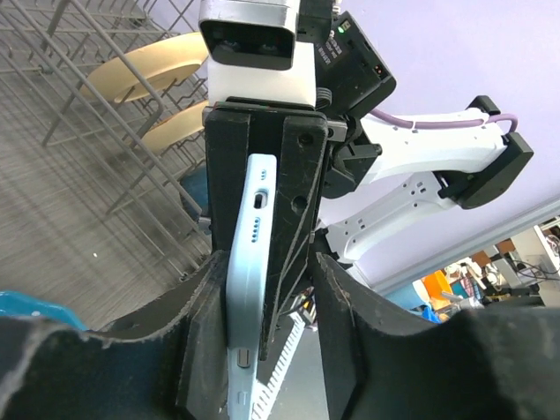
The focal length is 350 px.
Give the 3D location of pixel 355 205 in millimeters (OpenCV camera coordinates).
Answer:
(195, -12, 893)

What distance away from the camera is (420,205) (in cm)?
48.2

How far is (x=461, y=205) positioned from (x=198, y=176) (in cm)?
35.8

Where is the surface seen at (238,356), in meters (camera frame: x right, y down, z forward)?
(-0.015, 0.054, 0.127)

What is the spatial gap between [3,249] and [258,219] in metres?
0.362

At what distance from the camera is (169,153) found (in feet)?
1.968

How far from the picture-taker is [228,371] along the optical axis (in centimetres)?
13.2

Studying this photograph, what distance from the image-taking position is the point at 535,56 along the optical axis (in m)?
0.662

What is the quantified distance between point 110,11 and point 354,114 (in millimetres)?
677

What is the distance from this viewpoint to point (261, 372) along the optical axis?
513 millimetres

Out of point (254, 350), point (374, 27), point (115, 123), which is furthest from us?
point (374, 27)

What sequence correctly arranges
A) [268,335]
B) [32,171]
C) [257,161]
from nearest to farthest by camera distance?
[257,161]
[268,335]
[32,171]

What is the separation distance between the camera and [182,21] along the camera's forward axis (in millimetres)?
835

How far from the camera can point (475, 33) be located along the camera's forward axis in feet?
2.218

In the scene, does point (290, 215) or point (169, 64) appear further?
point (169, 64)

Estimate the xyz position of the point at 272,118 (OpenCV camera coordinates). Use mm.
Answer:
(-4, -48, 181)

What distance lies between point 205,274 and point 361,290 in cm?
4.8

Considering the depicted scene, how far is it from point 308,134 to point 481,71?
2.296 feet

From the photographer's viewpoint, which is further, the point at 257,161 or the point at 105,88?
the point at 105,88

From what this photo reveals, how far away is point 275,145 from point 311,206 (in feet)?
0.142

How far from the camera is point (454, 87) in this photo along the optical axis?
0.724 meters

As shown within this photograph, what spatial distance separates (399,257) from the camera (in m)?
0.899

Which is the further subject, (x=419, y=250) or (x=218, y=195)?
(x=419, y=250)
